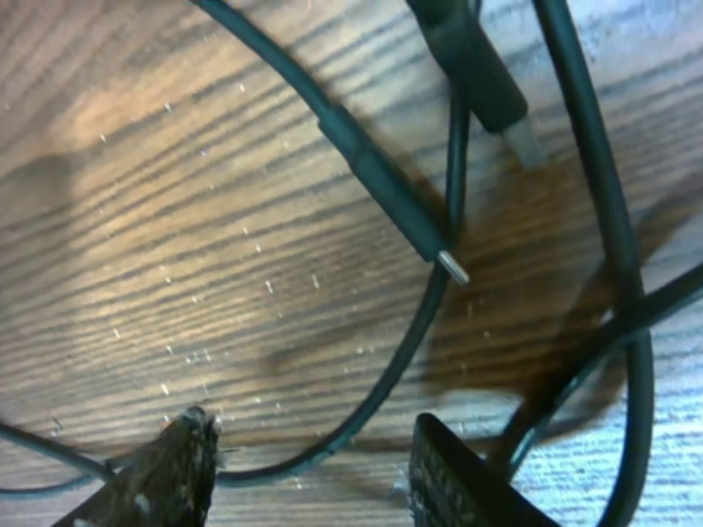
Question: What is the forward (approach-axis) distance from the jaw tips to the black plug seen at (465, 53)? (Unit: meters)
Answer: 0.011 m.

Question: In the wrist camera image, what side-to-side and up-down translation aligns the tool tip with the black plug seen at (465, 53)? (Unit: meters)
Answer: 0.023 m to the right; 0.070 m up.

